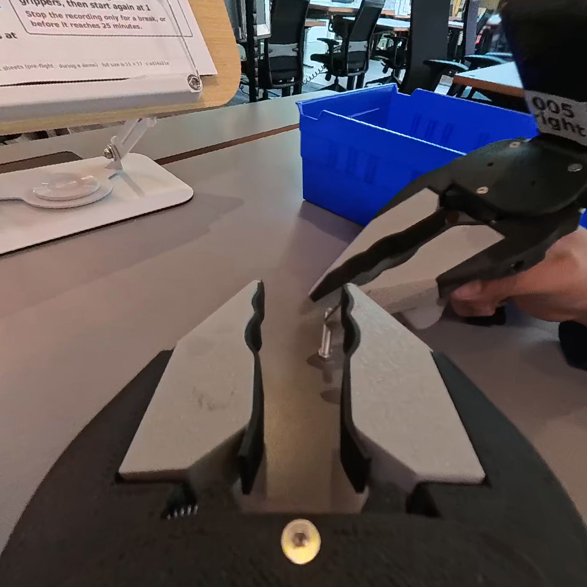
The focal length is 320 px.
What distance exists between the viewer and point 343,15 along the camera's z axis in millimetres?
3678

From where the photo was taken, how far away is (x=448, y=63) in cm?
181.7

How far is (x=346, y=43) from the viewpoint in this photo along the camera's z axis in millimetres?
3320

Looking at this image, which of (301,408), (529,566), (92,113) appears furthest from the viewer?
(92,113)

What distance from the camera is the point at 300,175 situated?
1.523 feet

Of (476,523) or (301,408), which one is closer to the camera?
(476,523)

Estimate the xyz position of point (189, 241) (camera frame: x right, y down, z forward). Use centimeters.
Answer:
(-10.0, -4.8, 32.4)

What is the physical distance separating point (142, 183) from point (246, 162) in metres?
0.152

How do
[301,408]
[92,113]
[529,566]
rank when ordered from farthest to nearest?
[92,113] > [301,408] > [529,566]

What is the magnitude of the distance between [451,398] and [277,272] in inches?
9.08

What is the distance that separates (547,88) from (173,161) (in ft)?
1.422

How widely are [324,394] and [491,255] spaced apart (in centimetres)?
12.3

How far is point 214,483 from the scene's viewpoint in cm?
6.4

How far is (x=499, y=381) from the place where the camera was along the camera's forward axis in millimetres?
219

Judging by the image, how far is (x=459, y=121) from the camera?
0.429m

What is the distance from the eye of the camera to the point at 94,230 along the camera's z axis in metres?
0.328

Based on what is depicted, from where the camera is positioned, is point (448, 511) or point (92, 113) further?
point (92, 113)

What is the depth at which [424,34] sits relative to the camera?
197.1 cm

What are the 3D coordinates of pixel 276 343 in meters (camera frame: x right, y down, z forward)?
(-0.011, 0.038, 0.234)

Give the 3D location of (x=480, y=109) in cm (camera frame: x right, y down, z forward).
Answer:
(23.2, -22.5, 41.1)

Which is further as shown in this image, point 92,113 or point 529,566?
point 92,113

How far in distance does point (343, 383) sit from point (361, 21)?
4.224 meters

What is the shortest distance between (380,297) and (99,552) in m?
0.154
